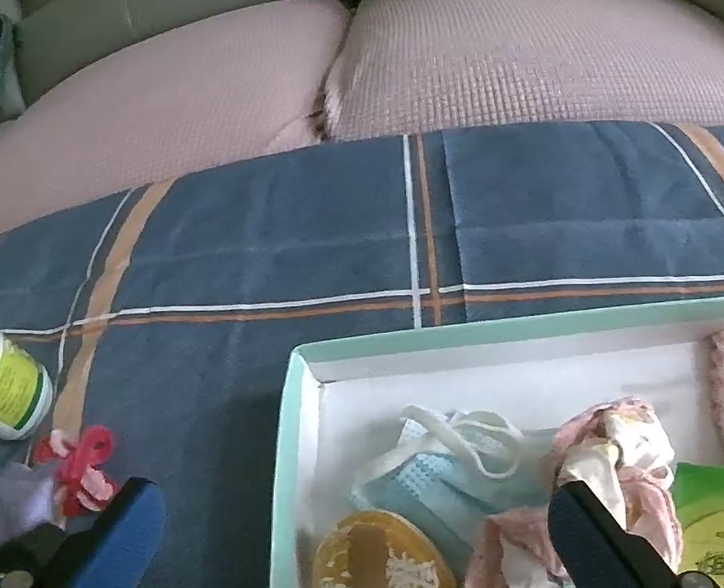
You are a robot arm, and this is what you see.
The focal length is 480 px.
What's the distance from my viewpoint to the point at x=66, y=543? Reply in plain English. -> 68 mm from the camera.
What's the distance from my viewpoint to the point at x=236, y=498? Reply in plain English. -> 190 mm from the camera.
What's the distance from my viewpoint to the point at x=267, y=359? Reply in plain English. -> 232 mm from the camera.
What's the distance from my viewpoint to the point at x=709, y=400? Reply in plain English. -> 168 mm from the camera.
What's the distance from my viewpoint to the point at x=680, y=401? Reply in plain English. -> 171 mm from the camera.
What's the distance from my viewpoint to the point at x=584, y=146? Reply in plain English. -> 290 mm from the camera.
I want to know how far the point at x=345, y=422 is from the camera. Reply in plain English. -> Its depth is about 201 mm.
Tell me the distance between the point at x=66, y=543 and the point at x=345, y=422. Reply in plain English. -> It's about 142 mm.
